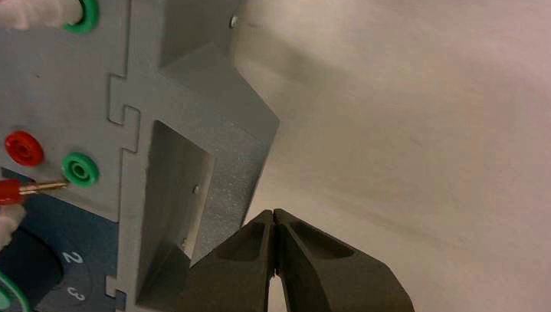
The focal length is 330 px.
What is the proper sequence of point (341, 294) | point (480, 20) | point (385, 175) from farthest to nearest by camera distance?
point (385, 175)
point (480, 20)
point (341, 294)

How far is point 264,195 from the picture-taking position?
214 millimetres

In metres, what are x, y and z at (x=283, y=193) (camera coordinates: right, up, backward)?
(0.005, -0.024, -0.211)

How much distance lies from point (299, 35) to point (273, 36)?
0.01 m

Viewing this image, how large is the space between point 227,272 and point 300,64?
122 millimetres

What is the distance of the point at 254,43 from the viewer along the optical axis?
17.0 cm

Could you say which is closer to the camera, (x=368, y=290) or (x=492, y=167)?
(x=368, y=290)

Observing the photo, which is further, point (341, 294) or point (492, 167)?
point (492, 167)

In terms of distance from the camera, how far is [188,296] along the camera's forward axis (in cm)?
7.0

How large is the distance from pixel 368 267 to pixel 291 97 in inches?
4.55

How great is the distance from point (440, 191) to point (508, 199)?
1.34 inches

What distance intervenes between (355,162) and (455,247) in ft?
0.28

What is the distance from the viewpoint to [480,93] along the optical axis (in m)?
0.16

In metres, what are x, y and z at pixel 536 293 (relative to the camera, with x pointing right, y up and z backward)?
(0.159, -0.084, -0.208)

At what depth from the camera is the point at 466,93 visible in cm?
16.3

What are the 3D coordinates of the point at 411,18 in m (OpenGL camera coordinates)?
(0.061, 0.062, -0.153)

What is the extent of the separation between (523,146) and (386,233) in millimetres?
85

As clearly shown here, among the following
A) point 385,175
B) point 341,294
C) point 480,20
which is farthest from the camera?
point 385,175

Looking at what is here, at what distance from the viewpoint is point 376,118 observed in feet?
0.58

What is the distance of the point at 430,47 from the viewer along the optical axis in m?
0.16

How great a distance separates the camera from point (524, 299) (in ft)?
0.70

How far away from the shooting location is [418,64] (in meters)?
0.16
